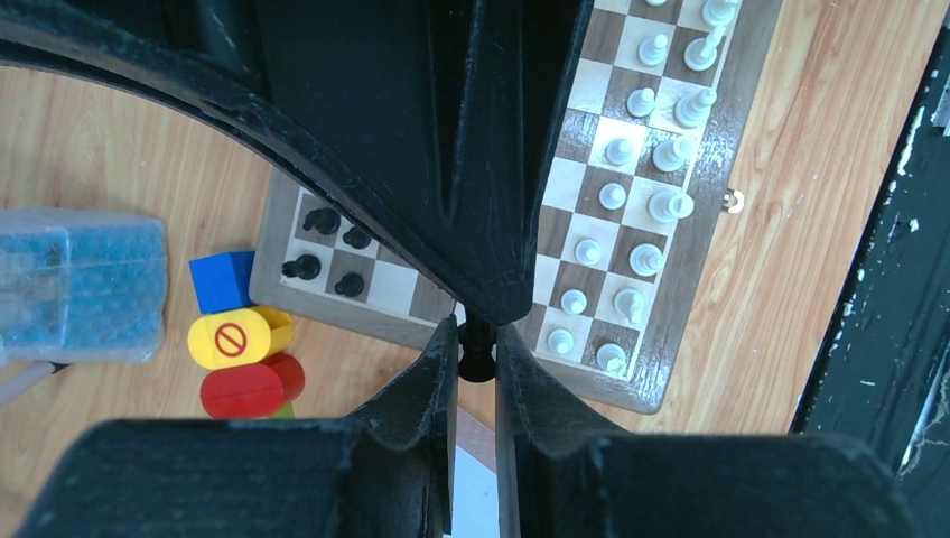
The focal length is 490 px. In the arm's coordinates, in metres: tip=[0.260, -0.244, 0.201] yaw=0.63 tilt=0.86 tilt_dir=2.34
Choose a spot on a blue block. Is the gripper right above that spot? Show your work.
Blue block: pixel (222, 269)
Where the gripper would land: (523, 286)
Gap right in the image ≈ -0.202 m
Gap up in the image ≈ 0.010 m
Image right, in the arm's axes = (cos(yaw), sin(yaw)) = (cos(0.63), sin(0.63)) = (0.808, 0.589)
Image up, in the arm's axes = (-sin(yaw), cos(yaw)) = (-0.589, 0.808)
Move = gap right · image right + gap up · image up = -0.202 · (0.808, 0.589) + 0.010 · (-0.589, 0.808) = (-0.169, -0.111) m
Target = tip + move = (0.260, -0.244) + (-0.169, -0.111) = (0.091, -0.355) m
Distance to move = √((-0.169)² + (-0.111)²) = 0.202 m
Lined up (within 0.02 m)? 0.202 ≥ 0.02, so no
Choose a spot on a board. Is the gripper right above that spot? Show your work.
Board: pixel (400, 305)
Where the gripper would land: (523, 286)
Gap right in the image ≈ -0.080 m
Gap up in the image ≈ -0.012 m
Image right, in the arm's axes = (cos(yaw), sin(yaw)) = (cos(0.63), sin(0.63)) = (0.808, 0.589)
Image up, in the arm's axes = (-sin(yaw), cos(yaw)) = (-0.589, 0.808)
Move = gap right · image right + gap up · image up = -0.080 · (0.808, 0.589) + (-0.012) · (-0.589, 0.808) = (-0.058, -0.057) m
Target = tip + move = (0.260, -0.244) + (-0.058, -0.057) = (0.202, -0.301) m
Distance to move = √((-0.058)² + (-0.057)²) = 0.081 m
Lined up (within 0.02 m)? 0.081 ≥ 0.02, so no
